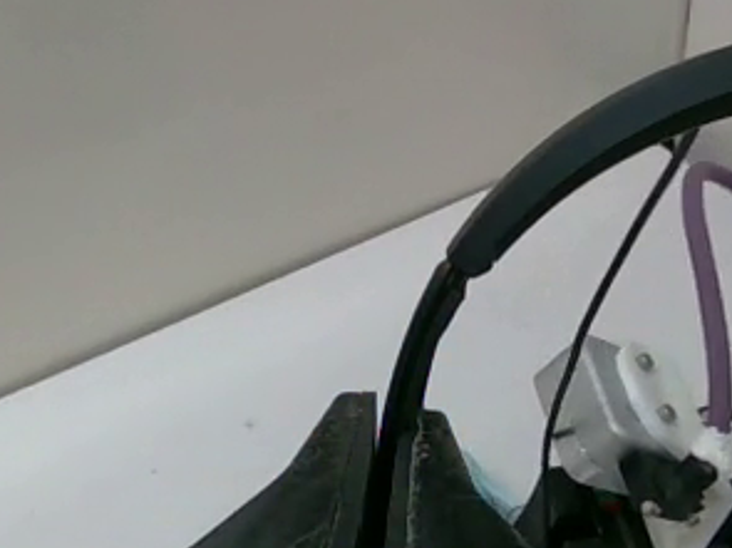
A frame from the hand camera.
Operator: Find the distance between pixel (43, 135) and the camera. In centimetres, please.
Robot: 72
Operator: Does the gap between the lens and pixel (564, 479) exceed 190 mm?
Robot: yes
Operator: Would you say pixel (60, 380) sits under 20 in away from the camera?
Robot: no
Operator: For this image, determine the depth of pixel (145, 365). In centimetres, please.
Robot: 84
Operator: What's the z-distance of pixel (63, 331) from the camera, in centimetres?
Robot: 83
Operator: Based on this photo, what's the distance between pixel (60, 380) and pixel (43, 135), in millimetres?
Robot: 227
